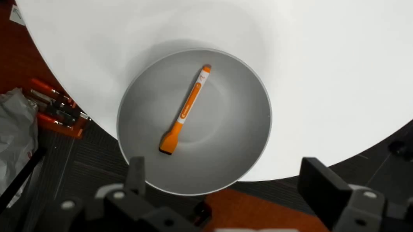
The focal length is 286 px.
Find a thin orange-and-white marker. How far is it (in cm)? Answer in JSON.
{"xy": [189, 101], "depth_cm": 35.0}
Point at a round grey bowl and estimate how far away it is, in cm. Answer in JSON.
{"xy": [231, 128], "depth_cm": 37.5}
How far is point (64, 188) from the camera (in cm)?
133.8
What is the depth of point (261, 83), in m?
0.32
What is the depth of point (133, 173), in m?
0.13
